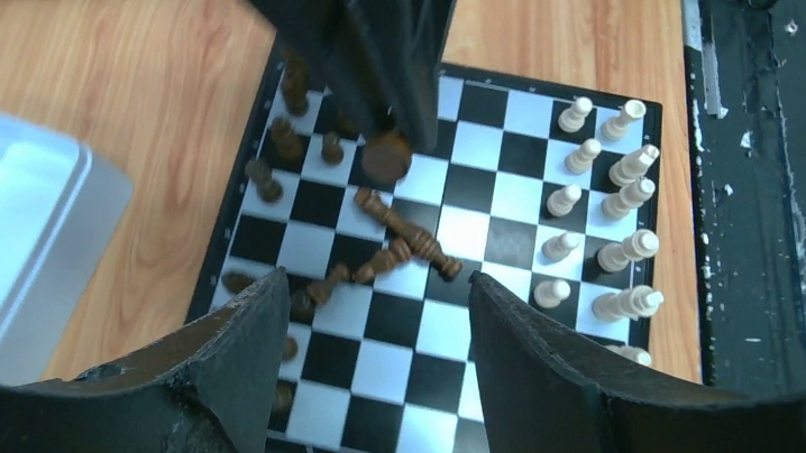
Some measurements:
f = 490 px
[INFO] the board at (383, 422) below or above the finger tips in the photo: below
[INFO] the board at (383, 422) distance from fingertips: 0.17 m
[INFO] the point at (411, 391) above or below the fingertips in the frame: below
